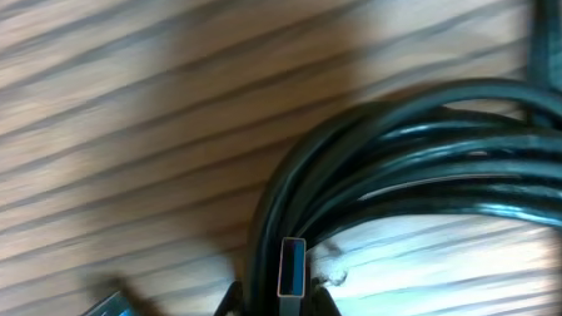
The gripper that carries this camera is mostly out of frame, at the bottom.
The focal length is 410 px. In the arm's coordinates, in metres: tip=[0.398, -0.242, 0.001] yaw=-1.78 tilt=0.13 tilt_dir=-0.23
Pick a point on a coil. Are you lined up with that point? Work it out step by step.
Coil: at (449, 168)
Where the gripper would land: (284, 306)
Error right in the image: about 0.034 m
Error up in the image: about 0.035 m
Image right, in the arm's axes = (cos(yaw), sin(yaw)) = (cos(-1.78), sin(-1.78)) = (-0.208, -0.978)
Image up, in the arm's axes = (-sin(yaw), cos(yaw)) = (0.978, -0.208)
Move = error right * image right + error up * image up = 0.034 * (-0.208, -0.978) + 0.035 * (0.978, -0.208) = (0.027, -0.041) m
Target = tip + move = (0.398, -0.242) + (0.027, -0.041) = (0.425, -0.283) m
Length of the move = sqrt(0.027^2 + (-0.041)^2) = 0.049 m
Lined up (within 0.02 m)? 0.049 >= 0.02, so no
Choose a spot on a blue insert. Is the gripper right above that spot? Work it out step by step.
Blue insert: at (293, 273)
Where the gripper would land: (284, 306)
Error right in the image: about 0.002 m
Error up in the image: about 0.019 m
Image right, in the arm's axes = (cos(yaw), sin(yaw)) = (cos(-1.78), sin(-1.78)) = (-0.208, -0.978)
Image up, in the arm's axes = (-sin(yaw), cos(yaw)) = (0.978, -0.208)
Move = error right * image right + error up * image up = 0.002 * (-0.208, -0.978) + 0.019 * (0.978, -0.208) = (0.018, -0.006) m
Target = tip + move = (0.398, -0.242) + (0.018, -0.006) = (0.416, -0.248) m
Length of the move = sqrt(0.018^2 + (-0.006)^2) = 0.019 m
Lined up (within 0.02 m)? 0.019 < 0.02, so yes
